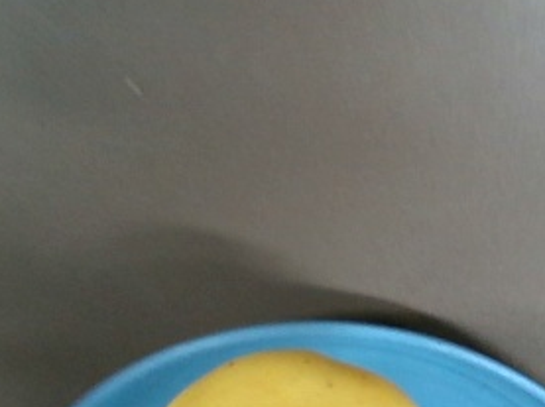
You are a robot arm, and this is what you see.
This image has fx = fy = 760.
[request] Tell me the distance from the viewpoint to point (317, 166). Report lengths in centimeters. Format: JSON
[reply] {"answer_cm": 19.9}
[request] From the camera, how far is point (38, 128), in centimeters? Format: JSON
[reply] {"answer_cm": 21.0}
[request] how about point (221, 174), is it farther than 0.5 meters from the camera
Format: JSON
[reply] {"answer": false}
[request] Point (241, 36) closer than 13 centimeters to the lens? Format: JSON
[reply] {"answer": false}
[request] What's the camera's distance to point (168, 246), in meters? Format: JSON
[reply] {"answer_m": 0.212}
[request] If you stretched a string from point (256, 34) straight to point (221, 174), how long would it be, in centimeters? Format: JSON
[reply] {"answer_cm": 3.7}
